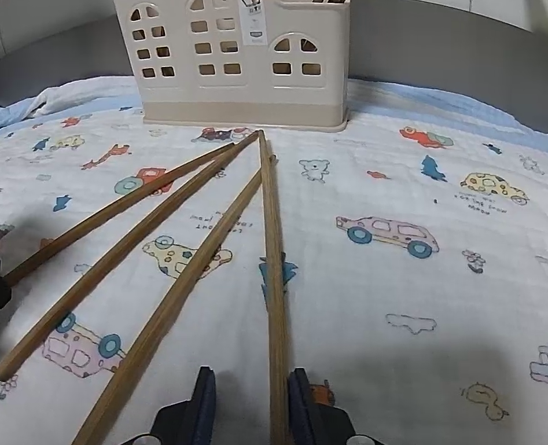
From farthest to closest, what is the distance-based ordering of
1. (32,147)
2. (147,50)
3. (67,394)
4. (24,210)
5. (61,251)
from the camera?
1. (32,147)
2. (147,50)
3. (24,210)
4. (61,251)
5. (67,394)

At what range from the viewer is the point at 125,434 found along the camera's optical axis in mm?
104

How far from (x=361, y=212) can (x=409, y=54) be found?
0.245 m

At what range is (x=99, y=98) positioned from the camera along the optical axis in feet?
1.315

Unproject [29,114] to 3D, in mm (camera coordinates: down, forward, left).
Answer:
(-184, 432, 359)

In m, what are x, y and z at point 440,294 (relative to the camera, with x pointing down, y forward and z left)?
(0.030, 0.151, -0.078)

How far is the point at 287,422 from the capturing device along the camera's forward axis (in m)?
0.108

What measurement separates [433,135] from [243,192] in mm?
182

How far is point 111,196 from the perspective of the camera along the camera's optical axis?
0.228 meters

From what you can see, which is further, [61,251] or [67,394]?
[61,251]

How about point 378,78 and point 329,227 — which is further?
point 378,78

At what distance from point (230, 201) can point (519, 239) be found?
17.8cm

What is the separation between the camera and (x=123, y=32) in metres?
0.268

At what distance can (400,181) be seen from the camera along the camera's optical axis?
0.729 feet

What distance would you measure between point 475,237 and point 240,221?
5.27 inches

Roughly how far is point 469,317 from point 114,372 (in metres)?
0.157

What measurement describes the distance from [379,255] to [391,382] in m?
0.068

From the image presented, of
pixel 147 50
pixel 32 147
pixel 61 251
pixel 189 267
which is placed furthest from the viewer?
pixel 32 147

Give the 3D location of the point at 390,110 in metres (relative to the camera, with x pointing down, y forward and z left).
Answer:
(-0.112, 0.321, -0.112)

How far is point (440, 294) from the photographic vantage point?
151 millimetres

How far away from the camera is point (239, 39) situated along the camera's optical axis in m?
0.248

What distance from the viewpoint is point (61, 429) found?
104mm

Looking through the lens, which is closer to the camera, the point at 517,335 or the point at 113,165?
the point at 517,335
